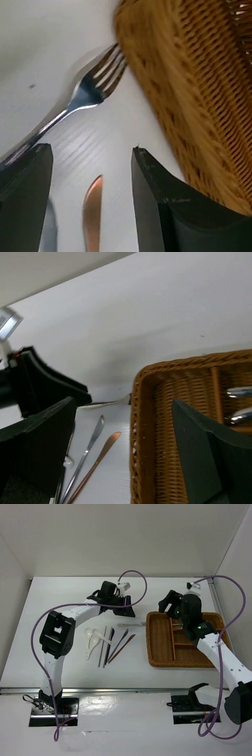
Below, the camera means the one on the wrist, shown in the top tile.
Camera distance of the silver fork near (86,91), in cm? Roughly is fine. 23 cm.
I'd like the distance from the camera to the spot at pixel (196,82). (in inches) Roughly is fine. 8 in.
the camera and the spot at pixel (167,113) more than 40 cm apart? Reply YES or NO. NO.
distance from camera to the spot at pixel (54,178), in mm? 226 mm.
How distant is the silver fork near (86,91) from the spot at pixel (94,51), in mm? 28 mm.
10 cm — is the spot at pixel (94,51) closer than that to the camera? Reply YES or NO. NO.
